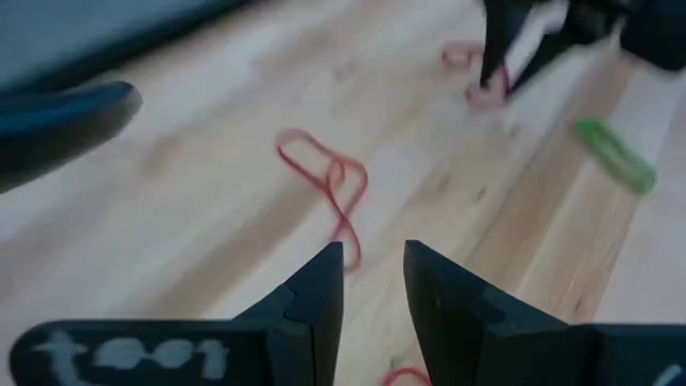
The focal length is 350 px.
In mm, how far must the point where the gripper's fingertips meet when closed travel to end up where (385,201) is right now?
136

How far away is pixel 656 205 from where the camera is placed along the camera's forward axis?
0.253m

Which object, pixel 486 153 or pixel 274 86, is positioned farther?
pixel 274 86

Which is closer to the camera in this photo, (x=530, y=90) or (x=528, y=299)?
(x=528, y=299)

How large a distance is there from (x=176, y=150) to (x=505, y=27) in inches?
10.37

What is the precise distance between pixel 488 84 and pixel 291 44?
7.58 inches

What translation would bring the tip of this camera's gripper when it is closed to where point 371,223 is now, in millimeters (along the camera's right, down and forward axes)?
(7, -1, 123)

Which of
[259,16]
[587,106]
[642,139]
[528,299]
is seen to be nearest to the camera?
[528,299]

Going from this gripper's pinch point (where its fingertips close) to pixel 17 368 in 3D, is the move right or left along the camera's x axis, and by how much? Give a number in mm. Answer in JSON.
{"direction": "left", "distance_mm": 44}

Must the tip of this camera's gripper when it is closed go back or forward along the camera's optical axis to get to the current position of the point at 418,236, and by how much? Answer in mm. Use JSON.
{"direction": "forward", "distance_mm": 120}

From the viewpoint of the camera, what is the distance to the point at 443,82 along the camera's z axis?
1.051ft

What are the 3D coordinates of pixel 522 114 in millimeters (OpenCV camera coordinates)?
(155, -72, 301)

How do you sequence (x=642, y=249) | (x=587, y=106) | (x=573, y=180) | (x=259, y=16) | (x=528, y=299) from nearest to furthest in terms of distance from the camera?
1. (x=528, y=299)
2. (x=642, y=249)
3. (x=573, y=180)
4. (x=587, y=106)
5. (x=259, y=16)

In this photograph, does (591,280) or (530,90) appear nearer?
(591,280)

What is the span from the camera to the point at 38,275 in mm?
201

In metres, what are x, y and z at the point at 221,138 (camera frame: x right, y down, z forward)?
(-0.096, -0.045, 0.267)

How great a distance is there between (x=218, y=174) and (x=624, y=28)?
270 mm

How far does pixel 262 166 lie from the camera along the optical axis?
254 mm

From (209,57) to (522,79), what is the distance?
0.273 meters

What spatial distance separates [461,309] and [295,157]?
209mm

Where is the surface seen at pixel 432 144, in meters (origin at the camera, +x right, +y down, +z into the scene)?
(0.069, -0.042, 0.276)

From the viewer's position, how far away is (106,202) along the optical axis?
23.0 centimetres

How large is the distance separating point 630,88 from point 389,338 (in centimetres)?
33.7

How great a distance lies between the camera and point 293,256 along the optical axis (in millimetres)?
216

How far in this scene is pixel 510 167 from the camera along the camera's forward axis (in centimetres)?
26.6

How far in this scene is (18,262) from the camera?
0.205 m

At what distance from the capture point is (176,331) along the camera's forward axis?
1.37 inches
